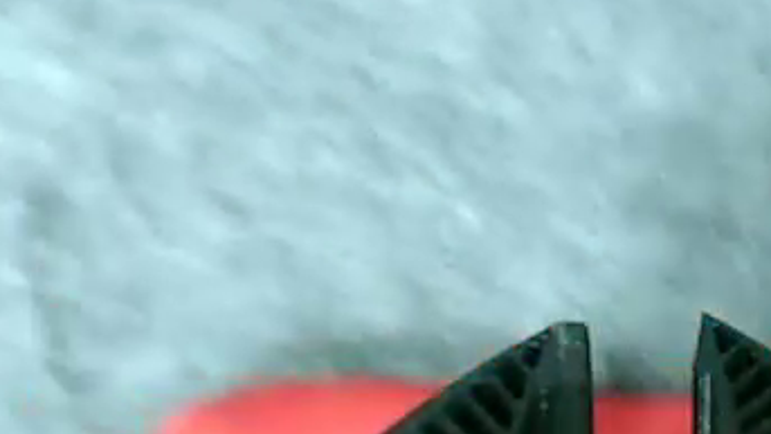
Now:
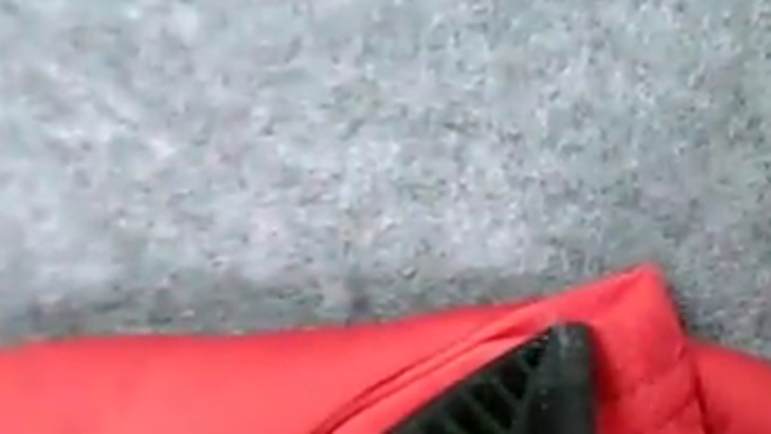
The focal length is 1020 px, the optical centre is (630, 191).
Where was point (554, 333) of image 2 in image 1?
on the gripper
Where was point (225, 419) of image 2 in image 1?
out of view
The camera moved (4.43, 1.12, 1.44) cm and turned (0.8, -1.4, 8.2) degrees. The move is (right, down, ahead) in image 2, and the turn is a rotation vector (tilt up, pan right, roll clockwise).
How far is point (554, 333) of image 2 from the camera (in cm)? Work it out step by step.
Match in image 1: it moves with the camera, so can't triangulate
Estimated depth ≈ 12.8 cm
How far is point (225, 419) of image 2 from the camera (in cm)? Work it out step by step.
Match in image 1: out of view, so can't triangulate
Estimated depth ≈ 12.7 cm
